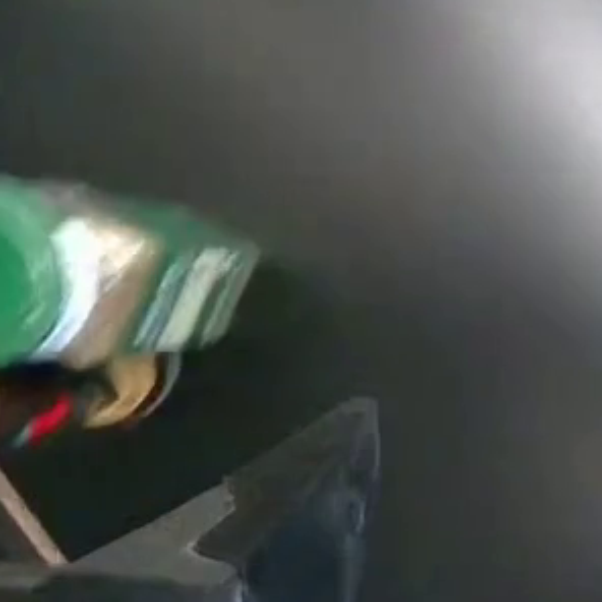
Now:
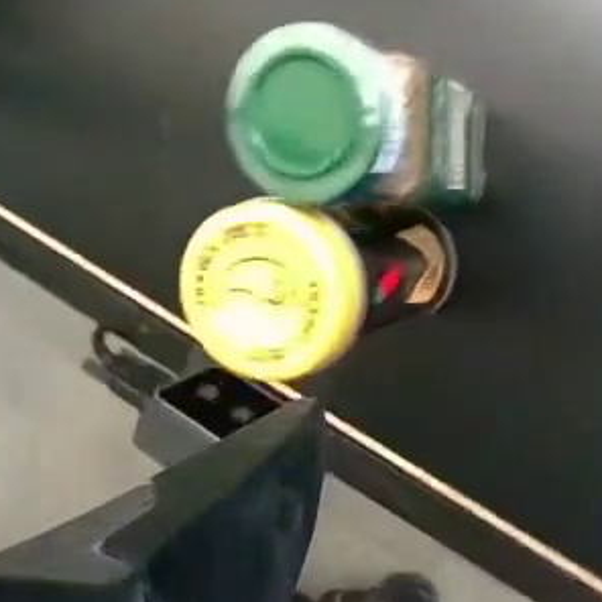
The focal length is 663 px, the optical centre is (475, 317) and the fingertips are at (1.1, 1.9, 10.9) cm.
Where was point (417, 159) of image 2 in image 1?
[111, 334]
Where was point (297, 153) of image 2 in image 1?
out of view
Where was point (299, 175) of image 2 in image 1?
out of view
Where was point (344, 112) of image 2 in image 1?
[20, 289]
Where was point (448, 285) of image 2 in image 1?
[154, 403]
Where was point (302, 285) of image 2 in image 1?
out of view
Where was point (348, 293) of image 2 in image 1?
out of view
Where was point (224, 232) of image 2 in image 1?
out of view
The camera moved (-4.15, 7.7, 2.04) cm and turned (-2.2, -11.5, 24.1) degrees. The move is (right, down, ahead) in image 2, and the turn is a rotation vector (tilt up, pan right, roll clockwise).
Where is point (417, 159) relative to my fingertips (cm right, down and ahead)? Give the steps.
In image 1: (111, 334)
Lens distortion: small
Without the rotation = (111, 334) rotated by (2.2, 11.5, -24.1) degrees = (296, 418)
Shift in y = 418 - 159 = 259 px
Pixels from centre = 418 - 317 = 101 px
Depth = (focal length × move down - pixels from centre × move ahead) / shift = (663 × 7.7 - 101 × 2.04) / 259 = (5105.1 - 206.04) / 259 = 4899.06 / 259 = 18.9 cm
Right of the camera = (x - centre x) × depth / focal length = (417 - 475) × 18.9 / 663 = -1.7 cm
Down from the camera = (y - centre y) × depth / focal length = (159 - 317) × 18.9 / 663 = -4.5 cm
From the fingertips = (right, down, depth) - fingertips = (-1.7, -4.5, 18.9) - (1.1, 1.9, 10.9) = (-2.8, -6.4, 8.0) cm
Is that point where the fingertips would close? no
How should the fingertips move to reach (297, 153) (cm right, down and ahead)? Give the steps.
In image 1: out of view, so can't triangulate
Estimated depth ≈ 16.6 cm
Right of the camera = (x - centre x) × depth / focal length = (297 - 475) × 16.6 / 663 = -4.5 cm
Down from the camera = (y - centre y) × depth / focal length = (153 - 317) × 16.6 / 663 = -4.1 cm
From the fingertips = (right, down, depth) - fingertips = (-4.5, -4.1, 16.6) - (1.1, 1.9, 10.9) = (-5.6, -6.0, 5.7) cm
Is that point where the fingertips would close? no
